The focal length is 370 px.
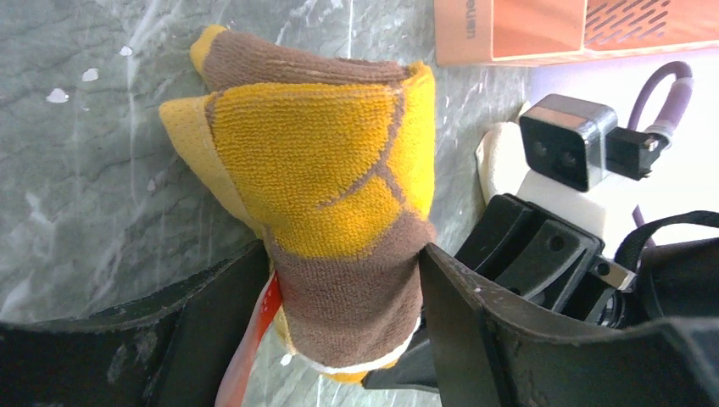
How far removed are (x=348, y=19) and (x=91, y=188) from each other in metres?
0.15

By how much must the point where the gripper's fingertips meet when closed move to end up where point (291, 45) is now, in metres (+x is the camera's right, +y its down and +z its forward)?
(-0.024, -0.090, 0.015)

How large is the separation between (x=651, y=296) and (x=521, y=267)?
0.311ft

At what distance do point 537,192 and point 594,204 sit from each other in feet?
0.10

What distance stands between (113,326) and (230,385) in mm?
64

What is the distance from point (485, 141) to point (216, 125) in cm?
31.0

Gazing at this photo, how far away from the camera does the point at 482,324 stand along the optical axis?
0.09 metres

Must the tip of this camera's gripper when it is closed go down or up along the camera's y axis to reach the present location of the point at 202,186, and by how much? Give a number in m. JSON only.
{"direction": "up", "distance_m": 0.025}

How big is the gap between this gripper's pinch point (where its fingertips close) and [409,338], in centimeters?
4.8

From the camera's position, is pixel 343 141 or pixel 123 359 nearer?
pixel 123 359

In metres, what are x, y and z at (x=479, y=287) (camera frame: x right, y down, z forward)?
(0.034, 0.022, 0.101)

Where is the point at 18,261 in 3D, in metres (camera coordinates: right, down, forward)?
(-0.093, 0.015, 0.099)

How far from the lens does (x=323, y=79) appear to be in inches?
4.06

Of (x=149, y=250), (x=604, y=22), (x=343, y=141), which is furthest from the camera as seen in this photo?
(x=604, y=22)

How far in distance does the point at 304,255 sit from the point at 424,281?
0.05 meters

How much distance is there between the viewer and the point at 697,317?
0.19m

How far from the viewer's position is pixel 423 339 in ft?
0.56

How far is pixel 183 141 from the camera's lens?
11.5 centimetres

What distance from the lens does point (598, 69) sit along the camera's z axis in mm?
488

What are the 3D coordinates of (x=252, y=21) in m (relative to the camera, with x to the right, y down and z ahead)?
(-0.043, -0.075, 0.147)

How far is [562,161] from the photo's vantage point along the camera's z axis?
0.19 m

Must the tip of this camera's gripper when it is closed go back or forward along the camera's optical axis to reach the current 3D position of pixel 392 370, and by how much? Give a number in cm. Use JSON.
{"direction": "forward", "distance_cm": 2.1}

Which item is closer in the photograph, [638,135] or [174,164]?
[174,164]

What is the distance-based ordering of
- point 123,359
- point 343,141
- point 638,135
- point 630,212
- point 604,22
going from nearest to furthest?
point 123,359, point 343,141, point 638,135, point 630,212, point 604,22

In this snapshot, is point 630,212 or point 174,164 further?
point 630,212

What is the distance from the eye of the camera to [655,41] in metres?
0.42

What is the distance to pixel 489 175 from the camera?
351 mm
